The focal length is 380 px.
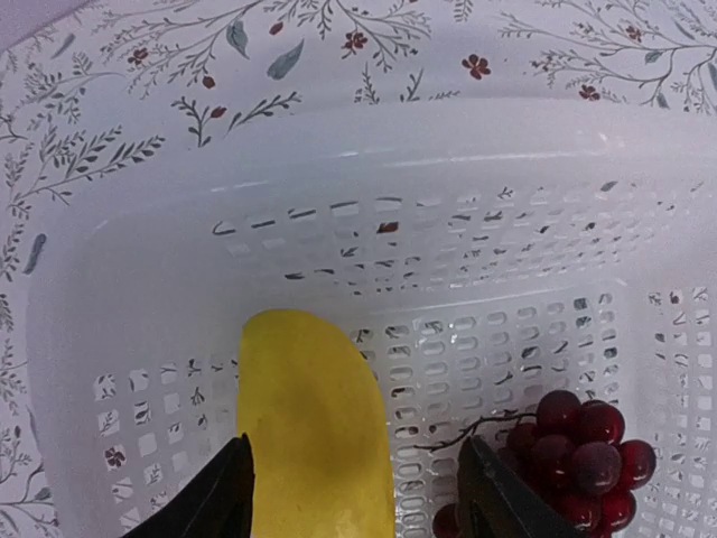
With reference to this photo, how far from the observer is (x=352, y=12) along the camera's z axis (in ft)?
0.642

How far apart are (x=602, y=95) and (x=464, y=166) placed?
111 mm

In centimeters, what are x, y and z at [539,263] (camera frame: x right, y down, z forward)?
(9.2, 0.0, 17.5)

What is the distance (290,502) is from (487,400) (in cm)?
10.3

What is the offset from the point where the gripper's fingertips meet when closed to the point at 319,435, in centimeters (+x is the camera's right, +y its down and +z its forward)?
(-1.2, 0.6, 2.7)

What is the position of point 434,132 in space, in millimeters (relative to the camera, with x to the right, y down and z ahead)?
(40, -67, 185)

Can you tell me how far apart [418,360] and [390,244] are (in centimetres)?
5.5

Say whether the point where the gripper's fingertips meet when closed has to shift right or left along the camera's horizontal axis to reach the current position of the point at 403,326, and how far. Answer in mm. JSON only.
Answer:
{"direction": "right", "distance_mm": 22}

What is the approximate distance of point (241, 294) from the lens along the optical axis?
179 millimetres

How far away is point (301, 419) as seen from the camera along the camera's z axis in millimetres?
122

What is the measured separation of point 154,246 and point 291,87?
112mm

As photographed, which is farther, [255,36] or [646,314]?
[255,36]

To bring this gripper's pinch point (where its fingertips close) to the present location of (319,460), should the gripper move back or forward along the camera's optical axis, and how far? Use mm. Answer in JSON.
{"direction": "forward", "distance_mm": 23}

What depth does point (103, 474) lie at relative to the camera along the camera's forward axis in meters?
0.169

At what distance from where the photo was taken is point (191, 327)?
0.178m

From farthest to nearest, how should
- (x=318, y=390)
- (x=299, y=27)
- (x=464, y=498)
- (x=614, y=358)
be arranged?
(x=299, y=27)
(x=614, y=358)
(x=318, y=390)
(x=464, y=498)

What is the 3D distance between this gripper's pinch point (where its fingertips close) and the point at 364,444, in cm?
3.3

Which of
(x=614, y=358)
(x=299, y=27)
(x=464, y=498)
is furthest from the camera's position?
(x=299, y=27)

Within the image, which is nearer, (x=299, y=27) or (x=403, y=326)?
(x=403, y=326)

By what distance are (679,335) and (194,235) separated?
28.1 centimetres

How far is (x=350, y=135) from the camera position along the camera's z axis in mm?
186

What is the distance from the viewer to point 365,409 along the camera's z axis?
0.429 ft

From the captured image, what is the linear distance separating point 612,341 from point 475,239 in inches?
3.75

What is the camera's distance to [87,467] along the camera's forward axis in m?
0.169

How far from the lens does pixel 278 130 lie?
18.7 centimetres

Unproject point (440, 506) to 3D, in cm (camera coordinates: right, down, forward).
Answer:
(4.2, 11.9, 15.9)

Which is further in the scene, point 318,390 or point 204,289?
point 204,289
